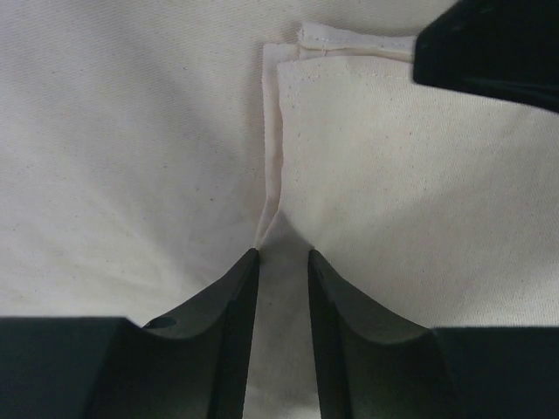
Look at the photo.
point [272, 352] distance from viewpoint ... 0.170 metres
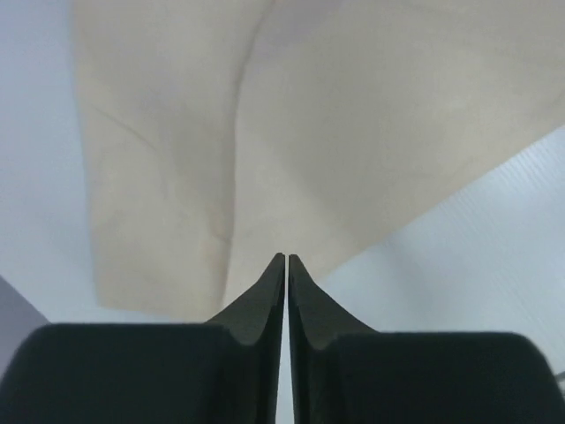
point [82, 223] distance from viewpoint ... 0.369 metres
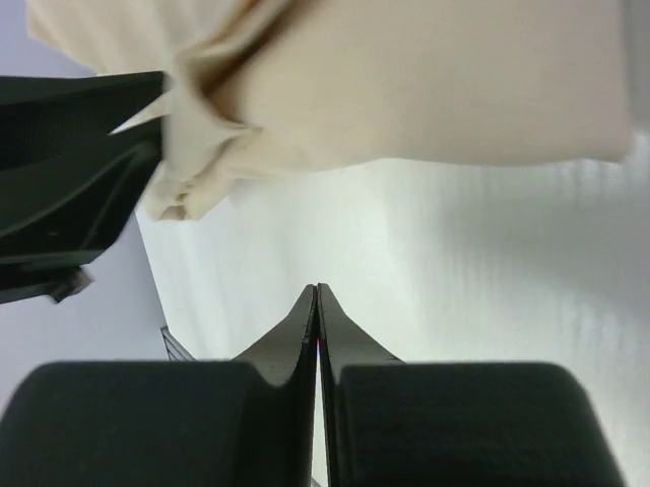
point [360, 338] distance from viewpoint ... 0.094 metres
